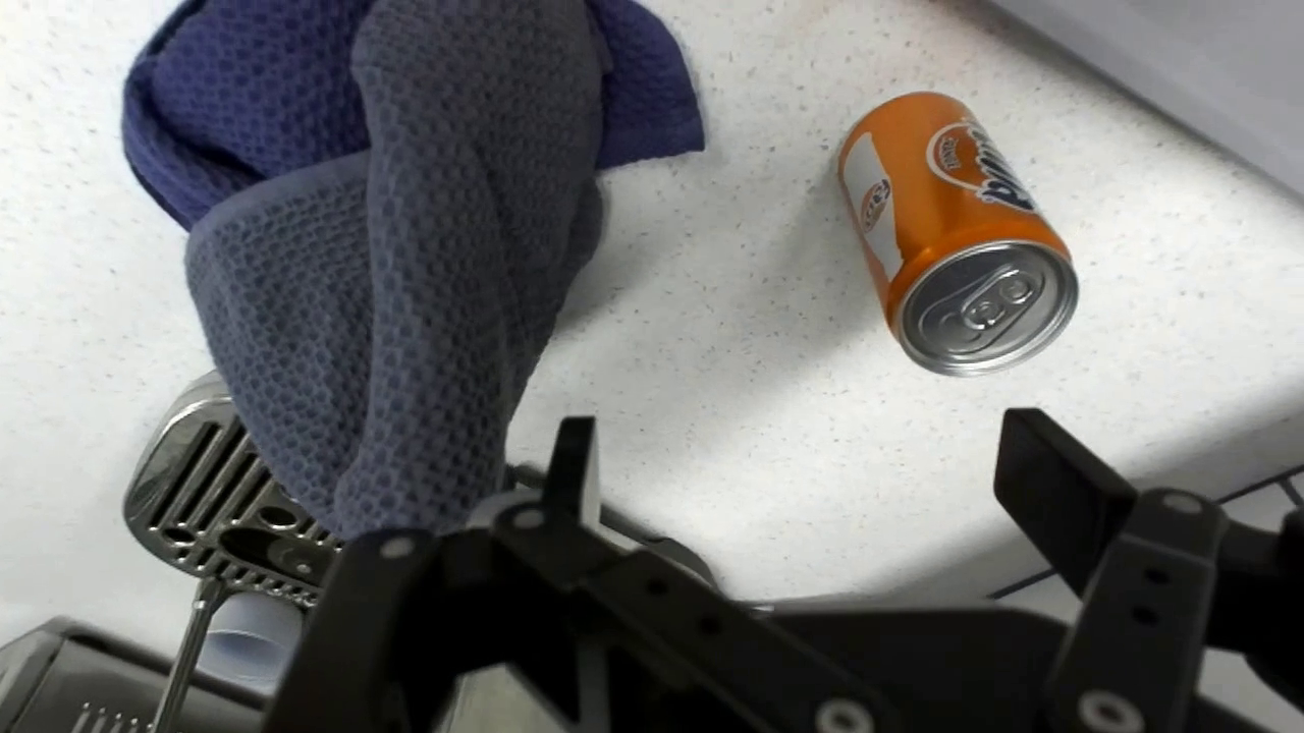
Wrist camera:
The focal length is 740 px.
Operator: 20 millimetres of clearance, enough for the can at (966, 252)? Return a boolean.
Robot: false
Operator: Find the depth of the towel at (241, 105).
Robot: ~216 millimetres
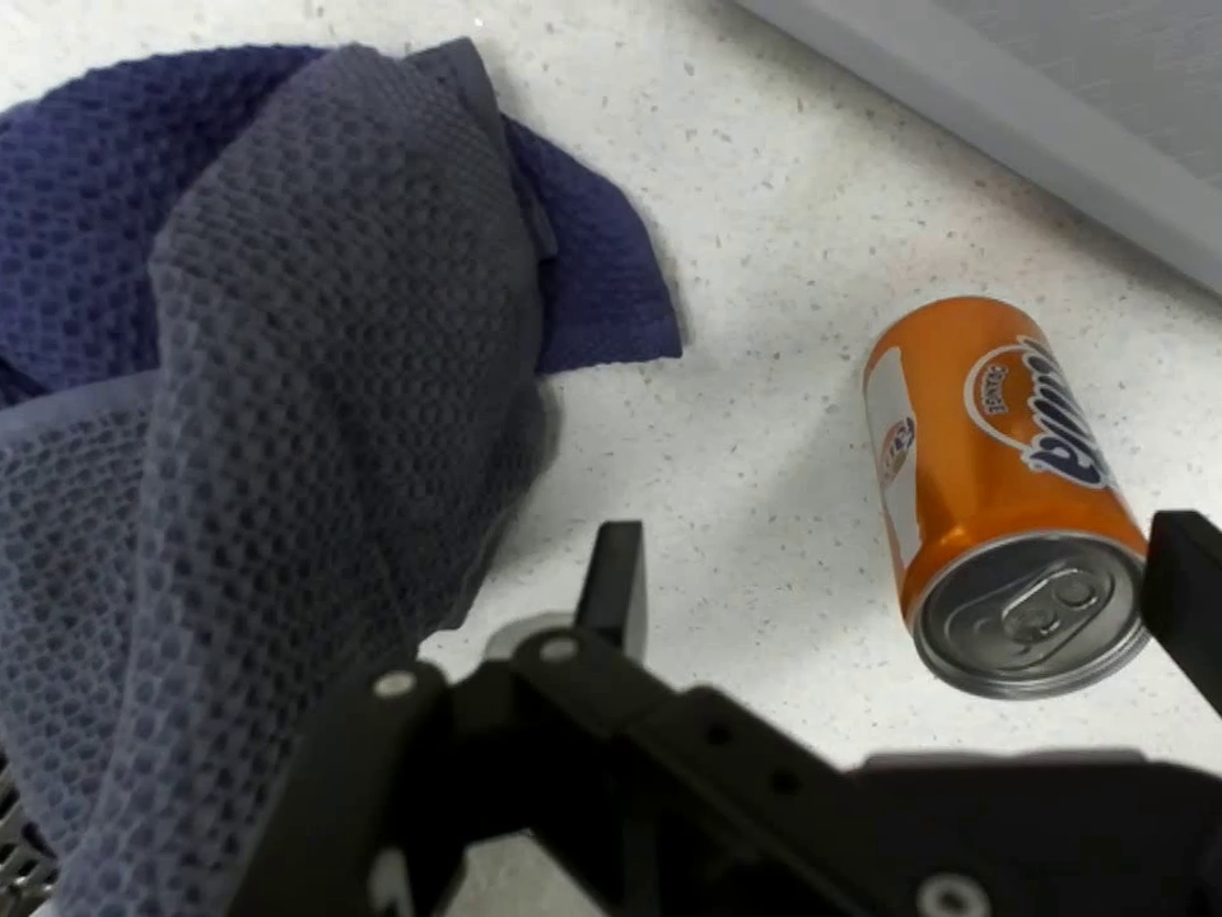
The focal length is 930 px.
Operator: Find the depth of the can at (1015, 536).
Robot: ~193 millimetres
